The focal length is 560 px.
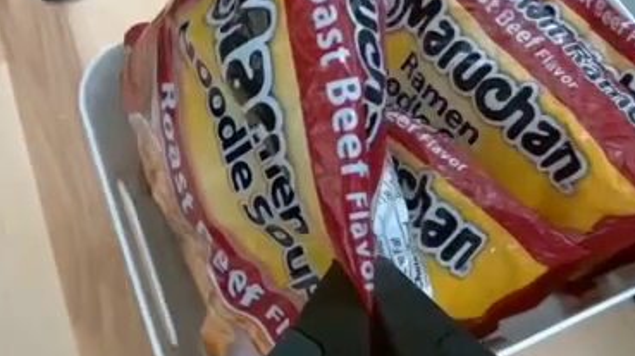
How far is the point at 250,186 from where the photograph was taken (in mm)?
115

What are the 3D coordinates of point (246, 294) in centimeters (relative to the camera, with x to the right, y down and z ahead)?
(-1.5, 2.5, 11.9)

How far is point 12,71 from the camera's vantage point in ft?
0.881

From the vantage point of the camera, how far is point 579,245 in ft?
0.495

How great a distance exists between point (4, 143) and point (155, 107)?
15.3 cm

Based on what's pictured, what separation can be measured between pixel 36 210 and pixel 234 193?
160 millimetres

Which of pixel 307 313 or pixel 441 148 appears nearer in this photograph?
pixel 307 313

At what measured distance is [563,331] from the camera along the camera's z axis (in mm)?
238

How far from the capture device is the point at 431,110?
16.3 cm

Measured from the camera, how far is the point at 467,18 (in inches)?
6.31

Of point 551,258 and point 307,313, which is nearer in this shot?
point 307,313

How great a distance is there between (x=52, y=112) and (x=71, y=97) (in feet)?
0.038

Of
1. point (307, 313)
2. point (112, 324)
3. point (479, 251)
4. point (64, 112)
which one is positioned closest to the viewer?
point (307, 313)

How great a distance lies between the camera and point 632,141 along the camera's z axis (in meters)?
0.157

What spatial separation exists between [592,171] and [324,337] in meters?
0.106

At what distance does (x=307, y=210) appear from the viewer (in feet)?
0.342

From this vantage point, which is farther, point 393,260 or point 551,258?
point 551,258

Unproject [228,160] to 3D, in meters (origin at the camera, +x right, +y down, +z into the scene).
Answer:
(-0.019, -0.004, 0.119)

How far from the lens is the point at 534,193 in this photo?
155mm

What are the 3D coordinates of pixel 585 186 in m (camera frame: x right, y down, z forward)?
(0.070, 0.002, 0.149)

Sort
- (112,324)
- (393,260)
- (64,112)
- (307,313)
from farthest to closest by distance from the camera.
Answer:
(64,112) → (112,324) → (393,260) → (307,313)

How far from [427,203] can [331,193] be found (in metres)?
0.058

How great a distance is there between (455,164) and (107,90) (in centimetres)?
11.0
